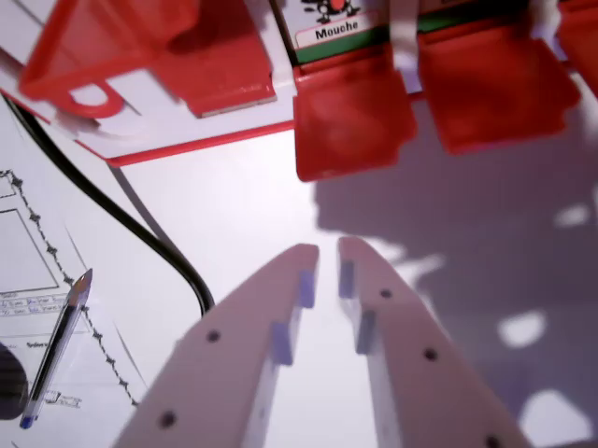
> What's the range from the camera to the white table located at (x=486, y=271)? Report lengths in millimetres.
Its depth is about 118 mm.
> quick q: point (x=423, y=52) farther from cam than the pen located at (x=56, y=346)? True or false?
False.
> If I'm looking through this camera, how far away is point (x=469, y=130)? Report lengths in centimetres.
Close to 6.6 cm.
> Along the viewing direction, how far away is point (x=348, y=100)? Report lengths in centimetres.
Roughly 7.9 cm from the viewpoint.
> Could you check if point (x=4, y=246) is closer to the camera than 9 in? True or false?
True.
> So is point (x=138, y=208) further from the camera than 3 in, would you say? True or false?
True.
